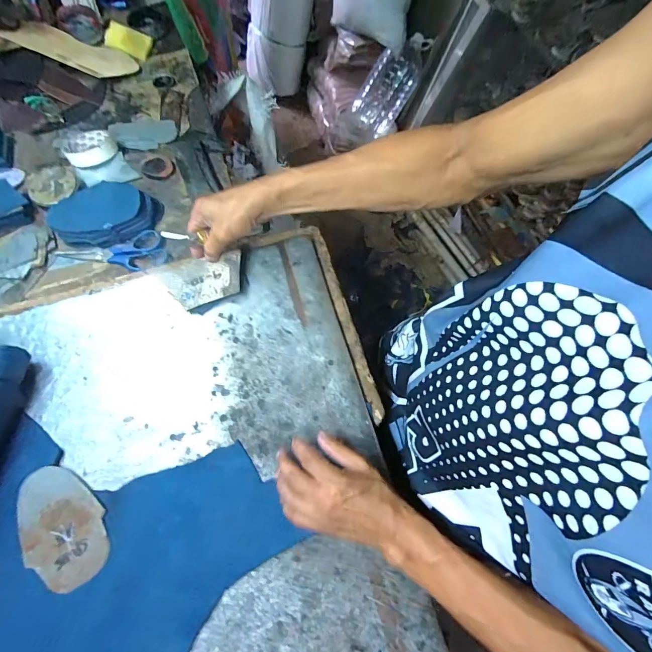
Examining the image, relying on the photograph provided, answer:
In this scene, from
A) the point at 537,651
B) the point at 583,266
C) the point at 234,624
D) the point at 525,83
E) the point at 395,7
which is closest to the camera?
the point at 583,266

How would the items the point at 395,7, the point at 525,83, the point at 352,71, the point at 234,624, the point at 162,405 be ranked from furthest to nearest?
the point at 352,71 > the point at 395,7 > the point at 525,83 > the point at 162,405 > the point at 234,624

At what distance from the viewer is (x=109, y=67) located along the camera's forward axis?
71.6cm

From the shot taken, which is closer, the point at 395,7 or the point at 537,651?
the point at 537,651

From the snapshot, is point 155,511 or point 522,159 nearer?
point 522,159

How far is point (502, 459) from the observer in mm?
277

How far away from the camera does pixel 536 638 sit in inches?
11.20

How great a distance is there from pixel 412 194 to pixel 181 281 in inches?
12.74

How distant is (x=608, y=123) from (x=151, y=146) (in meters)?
0.713

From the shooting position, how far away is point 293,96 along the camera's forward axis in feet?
6.119

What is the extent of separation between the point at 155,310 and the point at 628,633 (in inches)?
22.15

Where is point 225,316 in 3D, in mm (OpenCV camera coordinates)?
(-145, -13, 505)

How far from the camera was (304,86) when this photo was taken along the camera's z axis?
186.9 cm

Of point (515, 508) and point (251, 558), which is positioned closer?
point (515, 508)

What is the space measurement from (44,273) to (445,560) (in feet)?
2.200

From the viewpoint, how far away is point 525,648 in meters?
0.286

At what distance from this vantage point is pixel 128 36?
0.749m

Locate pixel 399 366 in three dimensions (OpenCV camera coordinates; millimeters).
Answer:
(110, 61, 522)

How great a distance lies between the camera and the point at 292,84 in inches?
72.33

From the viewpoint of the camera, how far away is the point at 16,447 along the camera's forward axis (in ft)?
1.478

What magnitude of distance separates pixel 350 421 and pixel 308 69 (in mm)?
2004

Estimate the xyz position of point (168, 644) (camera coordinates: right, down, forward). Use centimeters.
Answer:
(-16.8, 33.9, 37.0)

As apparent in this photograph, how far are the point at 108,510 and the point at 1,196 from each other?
52.0cm
